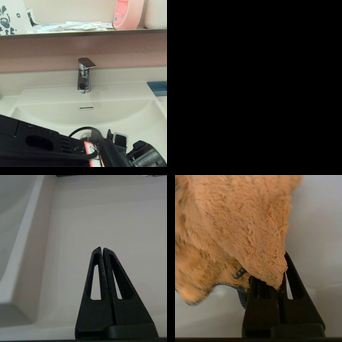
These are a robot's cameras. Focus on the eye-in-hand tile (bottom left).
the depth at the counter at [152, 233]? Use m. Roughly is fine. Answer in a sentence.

That's 0.25 m.

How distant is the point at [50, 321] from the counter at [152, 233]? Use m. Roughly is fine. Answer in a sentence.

I'd say 0.21 m.

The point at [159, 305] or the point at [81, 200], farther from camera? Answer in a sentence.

The point at [81, 200] sits farther back.

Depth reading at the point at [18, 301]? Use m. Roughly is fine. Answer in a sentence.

I'd estimate 0.16 m.

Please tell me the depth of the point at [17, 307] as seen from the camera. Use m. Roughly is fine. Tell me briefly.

0.16 m from the camera.

